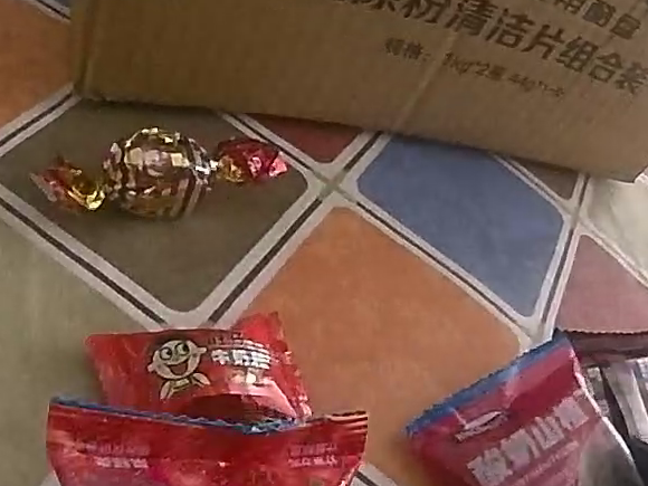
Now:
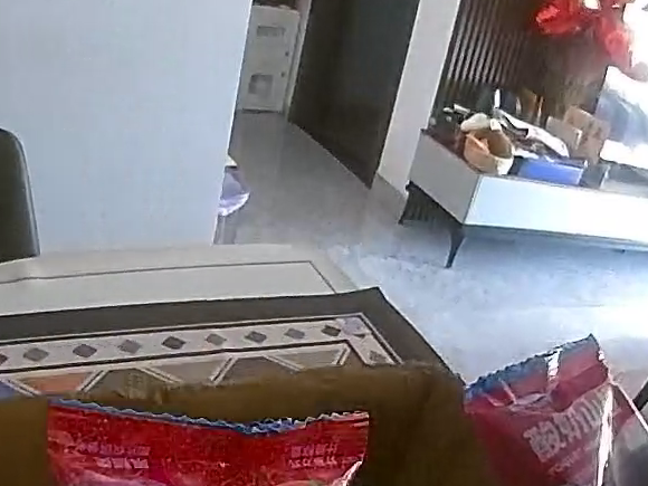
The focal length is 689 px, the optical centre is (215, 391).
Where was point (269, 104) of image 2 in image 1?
out of view
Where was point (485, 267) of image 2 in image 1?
hidden
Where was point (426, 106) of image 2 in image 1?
out of view
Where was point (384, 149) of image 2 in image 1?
out of view
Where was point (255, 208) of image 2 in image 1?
out of view
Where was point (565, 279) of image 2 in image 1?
hidden
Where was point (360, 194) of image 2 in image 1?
out of view
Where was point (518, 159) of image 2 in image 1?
out of view
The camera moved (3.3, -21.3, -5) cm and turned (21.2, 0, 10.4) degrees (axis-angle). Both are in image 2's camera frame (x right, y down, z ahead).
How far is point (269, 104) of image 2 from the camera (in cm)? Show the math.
Match in image 1: out of view, so can't triangulate
Depth by eye ~ 346.5 cm
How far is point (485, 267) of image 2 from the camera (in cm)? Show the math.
Match in image 1: hidden, so can't triangulate
Depth by eye ~ 244.8 cm
